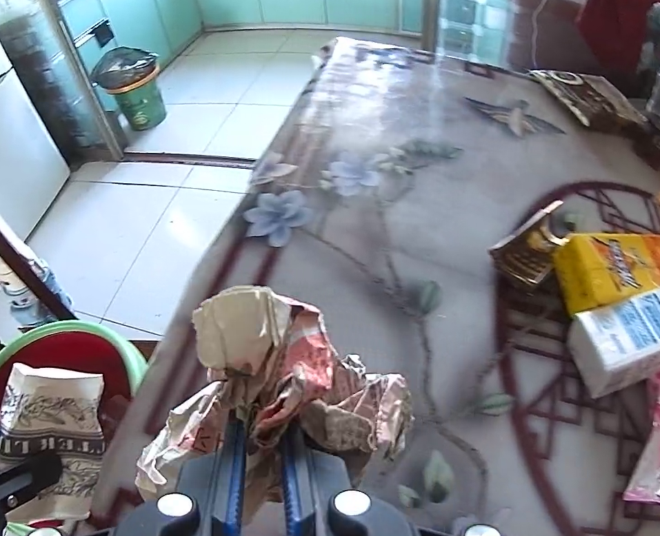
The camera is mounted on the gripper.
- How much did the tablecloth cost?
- I can't tell the tablecloth's price from a photo.
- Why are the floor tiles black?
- The floor tiles aren't black; they are white.
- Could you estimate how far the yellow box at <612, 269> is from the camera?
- The camera is 279 mm from the yellow box at <612, 269>.
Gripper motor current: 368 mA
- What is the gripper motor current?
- 368 mA
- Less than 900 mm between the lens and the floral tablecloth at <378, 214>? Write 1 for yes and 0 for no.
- 1
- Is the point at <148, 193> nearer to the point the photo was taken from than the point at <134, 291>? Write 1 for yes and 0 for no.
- 0
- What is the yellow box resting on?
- The table
